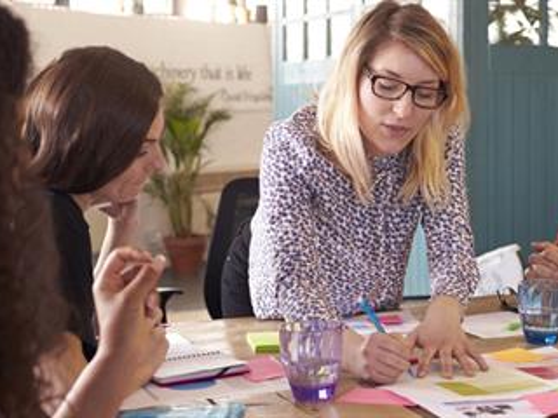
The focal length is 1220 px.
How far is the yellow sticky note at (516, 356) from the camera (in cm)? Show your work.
Opposite edges: (490, 355), (541, 355)
Actual size ≈ 8.9 cm
Size in pixels = 541 − 490 = 51 px
Depth = focal length × actual size ÷ size in pixels = 1220 × 8.9 ÷ 51 = 212.9 cm
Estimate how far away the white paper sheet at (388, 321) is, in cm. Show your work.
Opposite edges: (344, 323), (419, 321)
Actual size ≈ 14.8 cm
Size in pixels = √((419 − 344)² + (323 − 321)²) = 75 px
Depth = focal length × actual size ÷ size in pixels = 1220 × 14.8 ÷ 75 = 240.7 cm
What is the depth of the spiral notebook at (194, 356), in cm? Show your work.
Opposite edges: (168, 343), (248, 369)
Actual size ≈ 13.8 cm
Size in pixels = √((248 − 168)² + (369 − 343)²) = 84 px
Depth = focal length × actual size ÷ size in pixels = 1220 × 13.8 ÷ 84 = 200.4 cm
